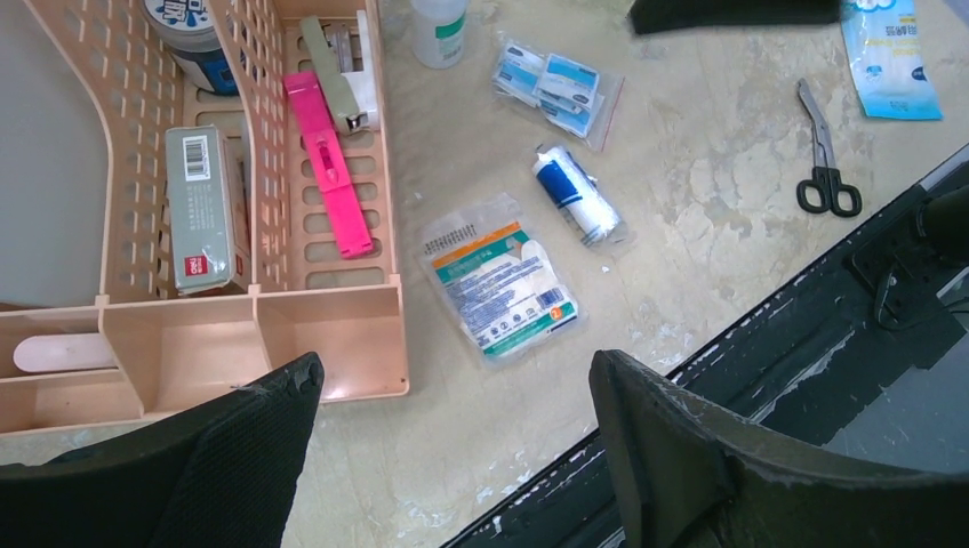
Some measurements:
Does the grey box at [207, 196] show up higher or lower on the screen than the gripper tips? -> higher
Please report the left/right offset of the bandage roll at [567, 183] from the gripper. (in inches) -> right: 2.7 inches
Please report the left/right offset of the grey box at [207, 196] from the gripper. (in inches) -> left: 7.0 inches
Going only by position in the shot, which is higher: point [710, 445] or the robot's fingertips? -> the robot's fingertips
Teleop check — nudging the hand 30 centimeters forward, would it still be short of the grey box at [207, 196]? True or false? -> false
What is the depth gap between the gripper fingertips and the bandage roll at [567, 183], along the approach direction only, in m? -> 0.238 meters
